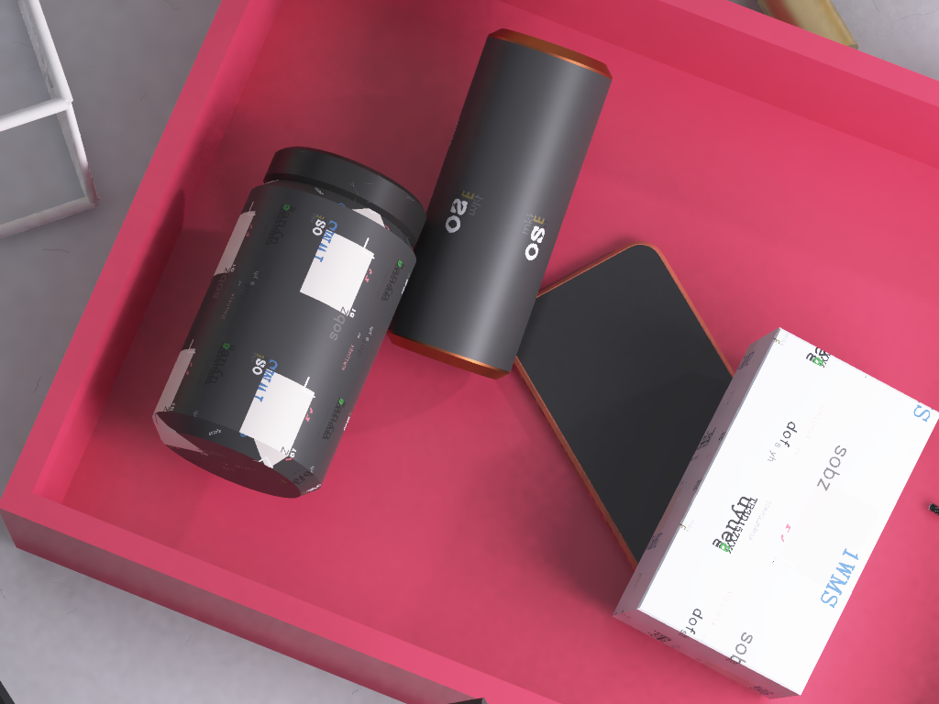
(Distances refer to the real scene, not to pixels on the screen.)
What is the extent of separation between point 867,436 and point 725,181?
155 mm

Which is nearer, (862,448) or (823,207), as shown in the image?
(862,448)

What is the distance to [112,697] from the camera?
5.436ft

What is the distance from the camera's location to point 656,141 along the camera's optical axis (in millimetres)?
1715

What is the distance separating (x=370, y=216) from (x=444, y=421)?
0.361 ft

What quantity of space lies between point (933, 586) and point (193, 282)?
32.6 cm

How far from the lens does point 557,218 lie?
165.2cm

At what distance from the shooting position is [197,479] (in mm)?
1677

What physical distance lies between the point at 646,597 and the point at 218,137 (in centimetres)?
27.7

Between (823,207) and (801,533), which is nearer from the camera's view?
(801,533)

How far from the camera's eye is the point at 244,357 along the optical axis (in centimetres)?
159.6

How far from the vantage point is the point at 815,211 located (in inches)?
67.25

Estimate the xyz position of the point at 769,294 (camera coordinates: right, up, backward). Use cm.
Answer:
(12.3, 2.4, -169.9)

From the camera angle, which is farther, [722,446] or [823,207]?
[823,207]

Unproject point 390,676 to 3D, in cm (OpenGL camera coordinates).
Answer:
(-3.1, -12.6, -161.1)

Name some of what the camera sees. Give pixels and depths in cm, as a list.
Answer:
- box [777,515]: 159.8 cm

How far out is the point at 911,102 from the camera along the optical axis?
5.418 feet

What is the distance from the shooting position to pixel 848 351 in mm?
1693
